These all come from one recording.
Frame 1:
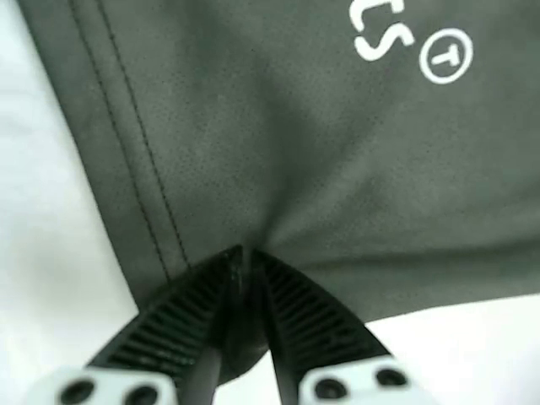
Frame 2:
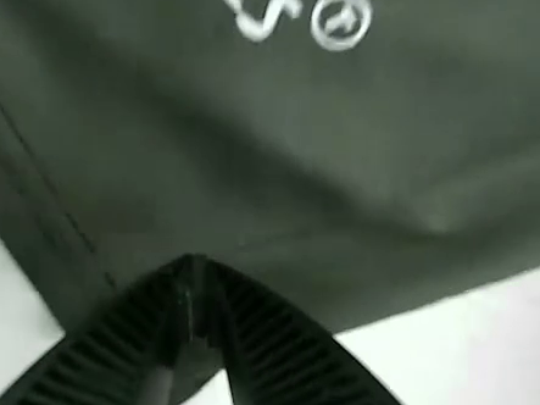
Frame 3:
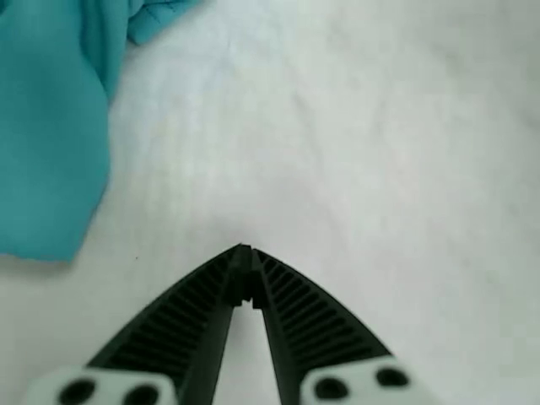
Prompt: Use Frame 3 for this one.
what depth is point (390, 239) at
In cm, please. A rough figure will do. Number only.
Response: 13

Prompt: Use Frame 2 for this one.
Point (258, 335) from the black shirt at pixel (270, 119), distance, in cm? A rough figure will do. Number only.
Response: 6

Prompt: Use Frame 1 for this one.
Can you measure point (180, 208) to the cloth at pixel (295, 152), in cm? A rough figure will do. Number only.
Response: 4

